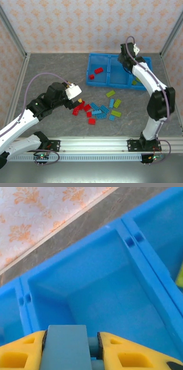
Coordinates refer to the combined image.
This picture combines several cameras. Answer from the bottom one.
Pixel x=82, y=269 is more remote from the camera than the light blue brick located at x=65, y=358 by 20.0 centimetres.
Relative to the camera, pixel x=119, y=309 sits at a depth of 29.8 centimetres.
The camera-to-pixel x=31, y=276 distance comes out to 23.8 centimetres.
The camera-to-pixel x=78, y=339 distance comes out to 8.0 centimetres.
